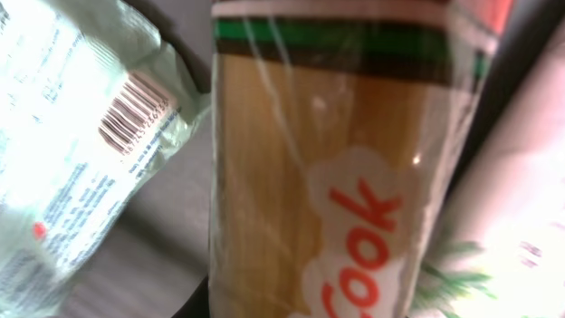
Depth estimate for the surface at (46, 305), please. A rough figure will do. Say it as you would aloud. one hundred seventeen millimetres
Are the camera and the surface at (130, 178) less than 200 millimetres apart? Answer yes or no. yes
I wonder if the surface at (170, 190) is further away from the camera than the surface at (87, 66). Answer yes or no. yes
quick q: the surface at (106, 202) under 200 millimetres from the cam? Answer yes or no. yes
